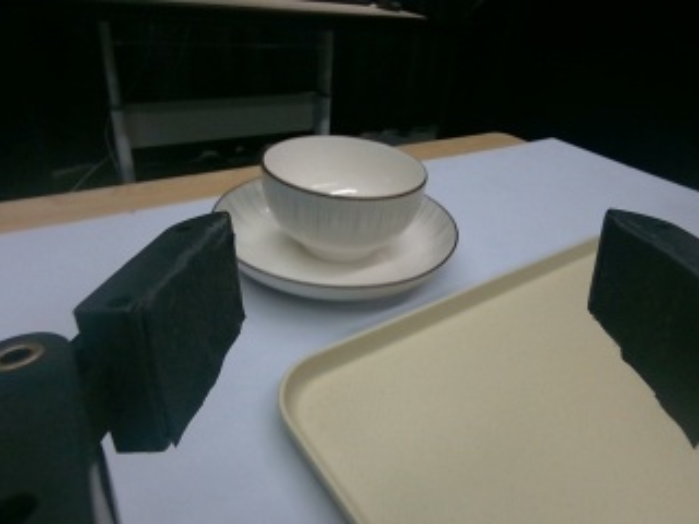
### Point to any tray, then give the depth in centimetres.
column 536, row 418, 24.2 cm

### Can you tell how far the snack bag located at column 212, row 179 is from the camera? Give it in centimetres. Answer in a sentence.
I don't see any snack bag in this image.

